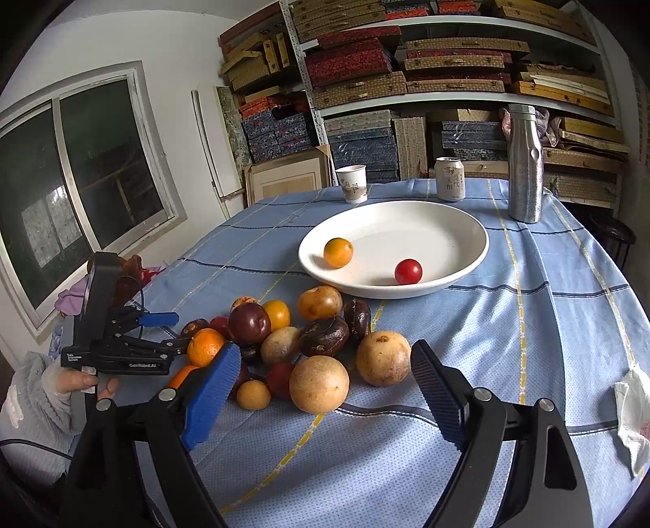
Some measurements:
[INFO] width (the small orange fruit at column 337, row 254) (centimetres): 4
[INFO] the white plate depth (from camera) (centimetres): 33
[INFO] the paper cup vs the small orange fruit at column 337, row 254 farther: paper cup
[INFO] distance camera to the small red fruit at column 409, row 270 (centimetres): 25
[INFO] range the small orange fruit at column 337, row 254 to the paper cup at column 350, row 176 (centimetres): 30
